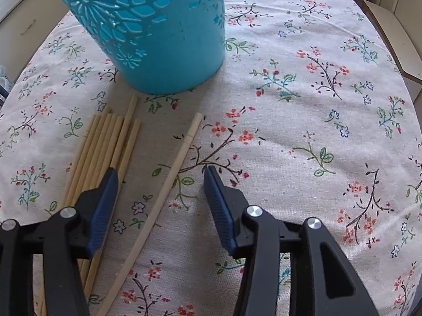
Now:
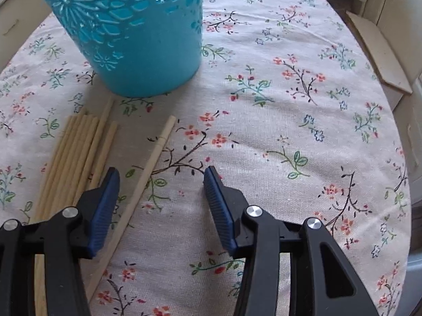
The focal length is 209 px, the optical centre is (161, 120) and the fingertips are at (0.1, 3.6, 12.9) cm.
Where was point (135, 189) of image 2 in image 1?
[162, 188]
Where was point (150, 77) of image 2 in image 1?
[174, 74]
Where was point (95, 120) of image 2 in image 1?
[119, 118]
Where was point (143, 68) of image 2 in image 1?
[167, 65]
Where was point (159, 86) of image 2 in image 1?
[184, 82]
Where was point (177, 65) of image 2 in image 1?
[201, 61]
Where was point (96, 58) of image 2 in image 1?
[118, 56]
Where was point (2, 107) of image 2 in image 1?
[24, 108]
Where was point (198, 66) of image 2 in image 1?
[222, 61]
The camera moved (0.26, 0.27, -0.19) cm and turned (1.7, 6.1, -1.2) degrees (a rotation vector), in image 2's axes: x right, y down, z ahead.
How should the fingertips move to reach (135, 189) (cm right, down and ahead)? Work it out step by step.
In image 1: (162, 188)
Lens distortion: small
Without the rotation = (162, 188) rotated by (-1.7, -6.1, 1.2) degrees = (138, 195)
Parallax in y = 195 - 189 = 6 px, too small to triangulate
Estimated depth: about 12.9 cm
Right of the camera: about -1.7 cm
Down from the camera: about 4.4 cm
Offset = (right, down, depth) - fingertips = (-1.7, 4.4, 12.9) - (0.1, 3.6, 12.9) = (-1.8, 0.8, 0.0) cm
Between the fingers? yes
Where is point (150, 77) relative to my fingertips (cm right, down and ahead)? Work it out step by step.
In image 1: (174, 74)
Lens distortion: small
Without the rotation = (174, 74) rotated by (-1.7, -6.1, 1.2) degrees = (153, 81)
Parallax in y = 81 - 77 = 4 px, too small to triangulate
Estimated depth: about 15.0 cm
Right of the camera = (x - centre x) * depth / focal length = (150 - 161) * 15.0 / 209 = -0.8 cm
Down from the camera = (y - centre y) * depth / focal length = (77 - 120) * 15.0 / 209 = -3.1 cm
Offset = (right, down, depth) - fingertips = (-0.8, -3.1, 15.0) - (0.1, 3.6, 12.9) = (-0.9, -6.7, 2.1) cm
Between the fingers? no
